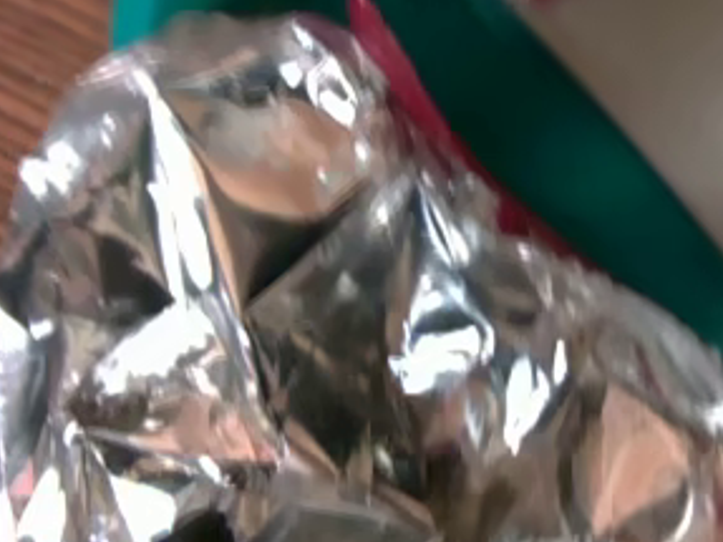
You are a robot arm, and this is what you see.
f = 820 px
(1) I want to know how far point (547, 422) is from the camera. Answer in cm.
Solution: 8.0 cm
(2) Give me the direct distance from point (308, 102) to point (104, 497). Answer in cm.
Solution: 4.8 cm
(3) Estimate the camera's range to point (308, 102). Answer in cm.
Solution: 8.4 cm
(4) Where along the depth axis is point (205, 223), counting from the camera? Answer in cm.
Solution: 8.6 cm
(5) Distance of point (159, 439) relative to point (547, 422)? Answer in cm.
Solution: 4.1 cm
